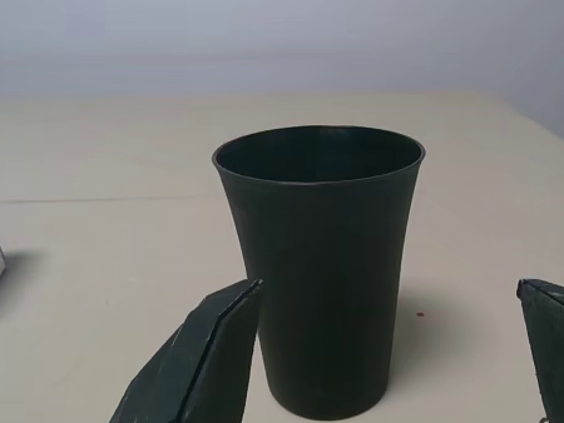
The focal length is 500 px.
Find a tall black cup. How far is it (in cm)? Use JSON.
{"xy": [318, 269], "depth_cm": 18.9}
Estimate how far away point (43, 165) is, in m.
0.61
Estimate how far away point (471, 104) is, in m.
0.95
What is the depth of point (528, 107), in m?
1.34
